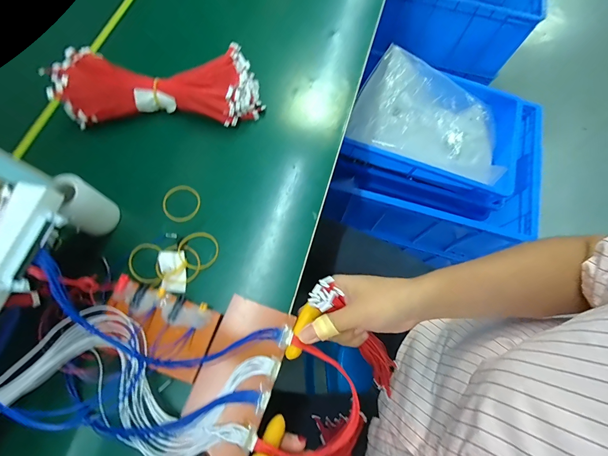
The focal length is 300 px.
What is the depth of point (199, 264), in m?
0.34
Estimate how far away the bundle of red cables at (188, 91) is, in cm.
39.6
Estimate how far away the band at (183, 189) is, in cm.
36.8
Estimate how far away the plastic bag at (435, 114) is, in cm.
71.4
